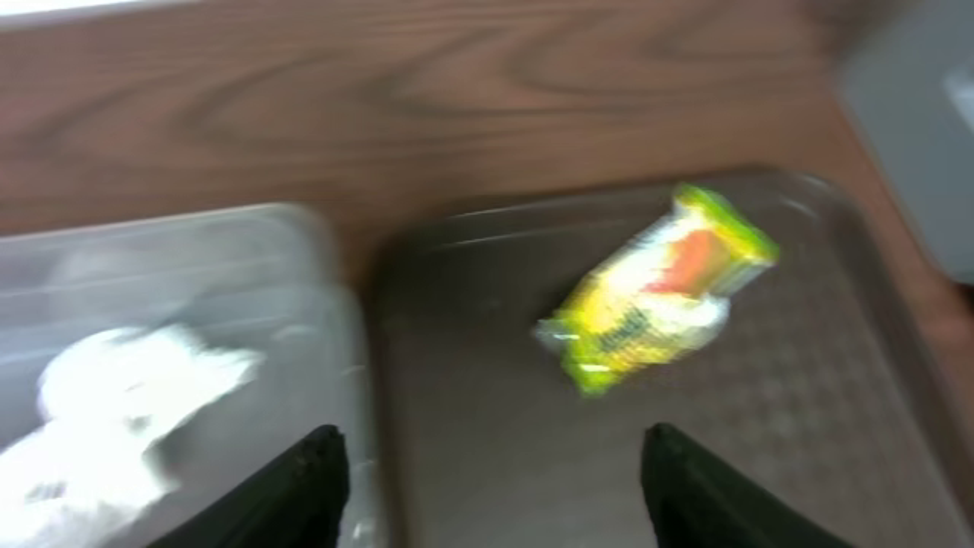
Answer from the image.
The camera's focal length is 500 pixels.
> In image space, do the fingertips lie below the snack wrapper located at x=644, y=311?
Yes.
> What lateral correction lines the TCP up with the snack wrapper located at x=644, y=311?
Should be 8.1cm right.
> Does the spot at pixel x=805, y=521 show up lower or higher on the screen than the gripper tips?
The spot at pixel x=805, y=521 is lower in the shot.
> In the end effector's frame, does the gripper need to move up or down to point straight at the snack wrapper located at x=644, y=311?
Go down.
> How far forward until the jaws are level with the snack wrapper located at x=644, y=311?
Roughly 15.3cm ahead of the tips.
